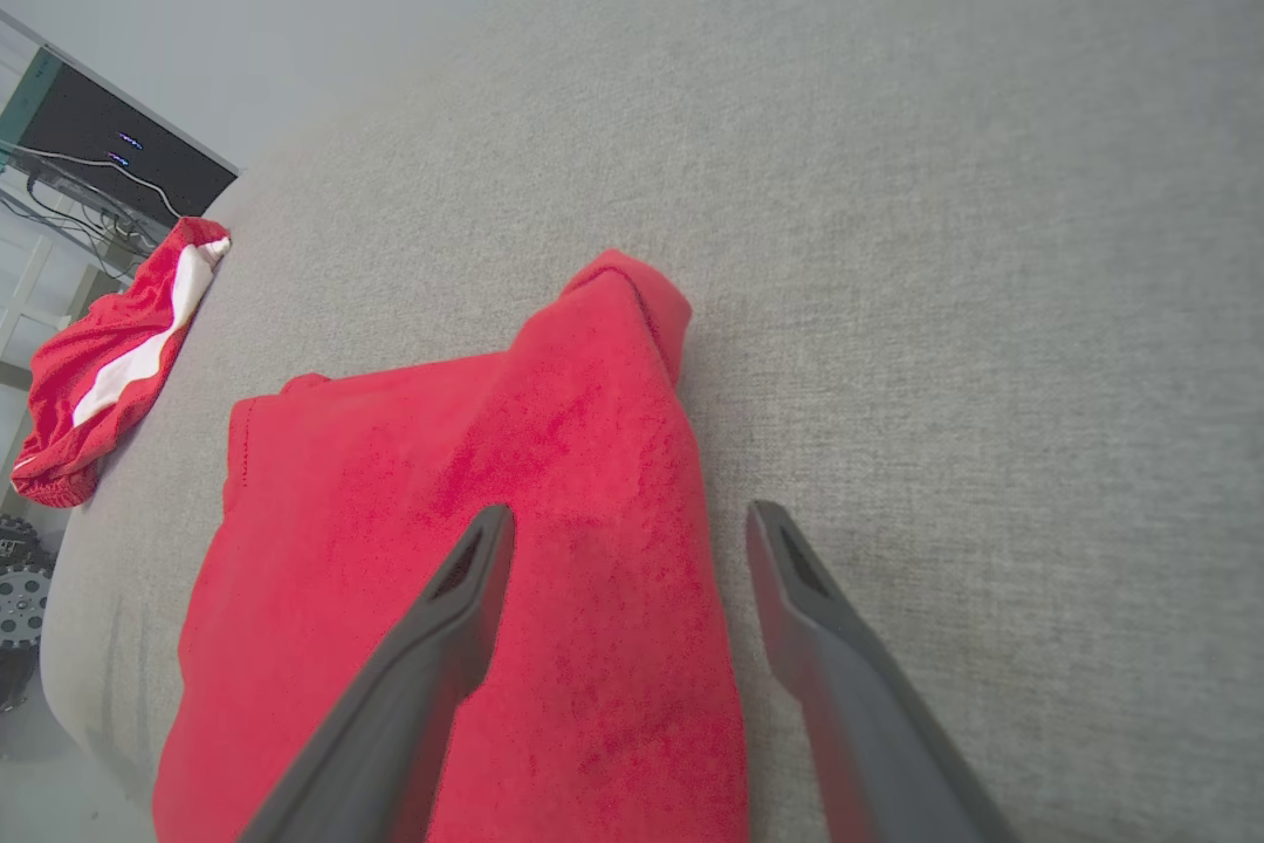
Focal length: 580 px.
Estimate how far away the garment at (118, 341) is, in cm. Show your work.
True size ≈ 23.8 cm
Endpoints: (18, 490), (202, 219)
Size in pixels = √((202 − 18)² + (490 − 219)²) = 328 px
Distance = focal length × true size ÷ size in pixels = 580 × 23.8 ÷ 328 = 42.1 cm
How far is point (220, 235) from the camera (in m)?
0.425
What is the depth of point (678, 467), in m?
0.126
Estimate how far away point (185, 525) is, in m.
0.303
